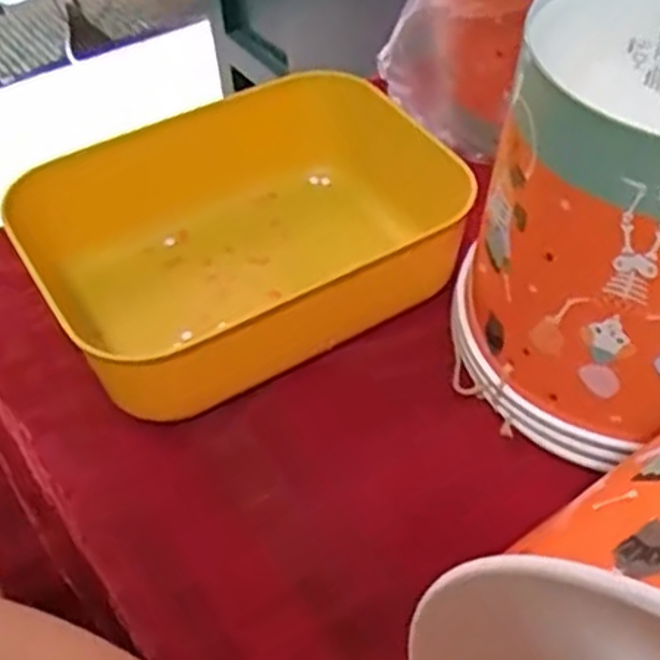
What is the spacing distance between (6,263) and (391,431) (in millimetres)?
225

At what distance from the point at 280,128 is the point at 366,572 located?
243 mm

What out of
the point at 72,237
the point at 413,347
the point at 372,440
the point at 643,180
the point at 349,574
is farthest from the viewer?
the point at 72,237

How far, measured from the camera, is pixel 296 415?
38.6 cm

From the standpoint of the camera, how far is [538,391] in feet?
1.167

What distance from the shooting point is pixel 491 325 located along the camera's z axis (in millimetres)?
365

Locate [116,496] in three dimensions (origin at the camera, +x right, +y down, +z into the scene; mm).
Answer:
(-88, 69, 376)

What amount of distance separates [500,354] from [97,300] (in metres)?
0.212

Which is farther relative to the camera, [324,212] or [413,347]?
[324,212]

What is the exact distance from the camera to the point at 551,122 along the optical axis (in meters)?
0.295

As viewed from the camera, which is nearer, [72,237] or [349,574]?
[349,574]

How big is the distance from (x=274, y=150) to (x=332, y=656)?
0.268 metres

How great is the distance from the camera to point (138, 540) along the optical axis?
36.3 centimetres

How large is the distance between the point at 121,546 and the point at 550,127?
0.760 feet

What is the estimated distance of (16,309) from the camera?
454 mm

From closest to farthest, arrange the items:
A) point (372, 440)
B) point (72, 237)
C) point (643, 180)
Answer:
point (643, 180) < point (372, 440) < point (72, 237)

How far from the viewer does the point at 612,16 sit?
329mm

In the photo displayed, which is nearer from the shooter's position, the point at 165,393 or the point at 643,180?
the point at 643,180

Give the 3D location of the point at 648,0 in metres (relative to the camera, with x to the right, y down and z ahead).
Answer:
(0.124, -0.129, 0.336)

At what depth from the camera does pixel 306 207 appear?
0.491 metres

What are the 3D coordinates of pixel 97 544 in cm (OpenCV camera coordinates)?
(-9.3, 8.7, 36.7)

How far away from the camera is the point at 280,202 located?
0.489m

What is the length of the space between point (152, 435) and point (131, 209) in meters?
0.136
